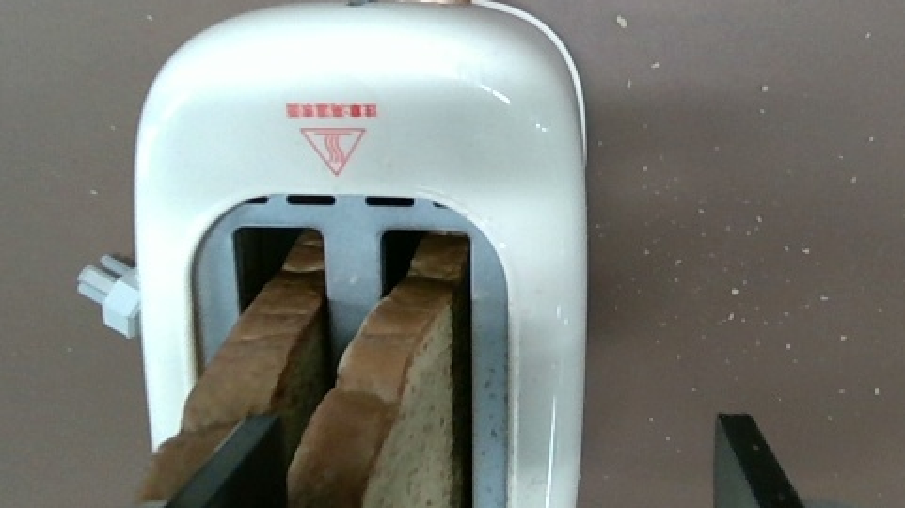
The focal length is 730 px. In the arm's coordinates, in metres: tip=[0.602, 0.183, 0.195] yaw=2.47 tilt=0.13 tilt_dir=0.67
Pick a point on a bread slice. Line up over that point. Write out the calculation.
Bread slice: pixel (377, 476)
Going straight down, the gripper lands at: (515, 344)
Gap right in the picture ~ -0.026 m
Gap up in the picture ~ -0.004 m
Picture right, in the arm's axes = (cos(yaw), sin(yaw)) = (cos(2.47), sin(2.47)) = (-0.783, 0.622)
Picture up, in the arm's axes = (-sin(yaw), cos(yaw)) = (-0.622, -0.783)
Move = gap right * picture right + gap up * picture up = -0.026 * (-0.783, 0.622) + (-0.004) * (-0.622, -0.783) = (0.023, -0.013) m
Goal = tip + move = (0.602, 0.183) + (0.023, -0.013) = (0.625, 0.170) m
Length of the move = sqrt(0.023**2 + (-0.013)**2) = 0.026 m
Lined up already (within 0.02 m)? 0.026 >= 0.02, so no
